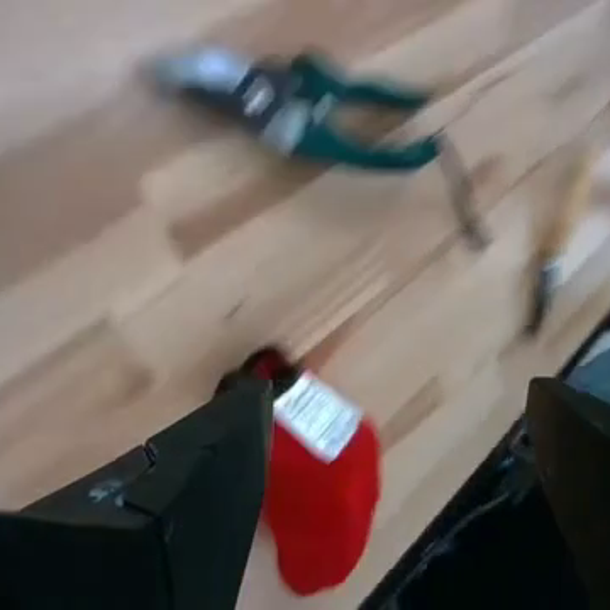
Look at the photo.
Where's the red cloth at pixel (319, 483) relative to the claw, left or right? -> Horizontally, the red cloth at pixel (319, 483) is offset from the gripper to the left.
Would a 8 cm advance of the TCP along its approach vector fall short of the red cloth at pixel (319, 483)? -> Yes.
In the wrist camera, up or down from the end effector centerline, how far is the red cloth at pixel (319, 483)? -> The gripper's vertical error to the red cloth at pixel (319, 483), expressed in its own frame, is 12.4 cm down.
